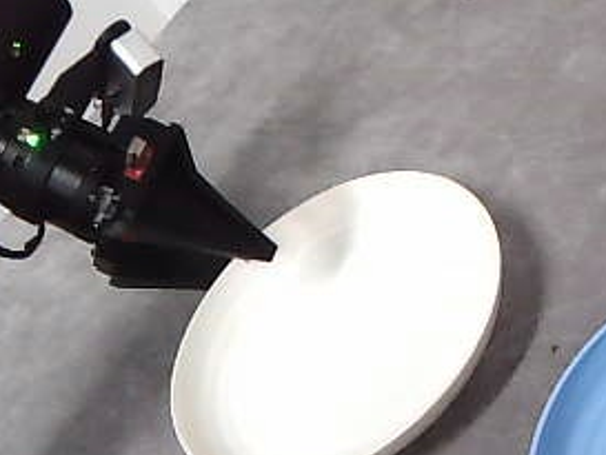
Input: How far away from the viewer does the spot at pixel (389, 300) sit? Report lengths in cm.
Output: 52.3 cm
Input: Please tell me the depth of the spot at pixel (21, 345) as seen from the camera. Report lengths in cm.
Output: 71.9 cm
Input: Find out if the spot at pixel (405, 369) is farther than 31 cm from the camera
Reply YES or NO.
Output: YES
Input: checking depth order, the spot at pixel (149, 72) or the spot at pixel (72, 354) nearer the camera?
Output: The spot at pixel (149, 72)
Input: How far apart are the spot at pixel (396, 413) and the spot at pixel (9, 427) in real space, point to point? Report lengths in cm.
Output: 30.6 cm
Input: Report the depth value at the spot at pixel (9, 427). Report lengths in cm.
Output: 66.3 cm
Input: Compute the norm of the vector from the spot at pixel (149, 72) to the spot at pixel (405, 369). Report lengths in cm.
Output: 19.5 cm
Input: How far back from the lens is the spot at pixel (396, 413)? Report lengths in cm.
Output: 46.6 cm
